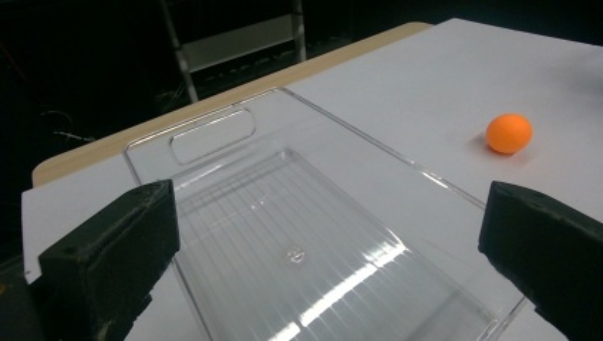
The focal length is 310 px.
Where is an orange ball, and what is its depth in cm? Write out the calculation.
Position in the image: (509, 127)
Endpoints: (509, 114), (509, 152)
Apparent size = 152 - 114 = 38 px
Physical size ≈ 3.9 cm
Distance from the camera = focal length · physical size / apparent size = 310 · 3.9 / 38 = 31.8 cm
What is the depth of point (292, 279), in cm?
23.8
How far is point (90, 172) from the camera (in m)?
0.359
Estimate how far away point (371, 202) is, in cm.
29.2
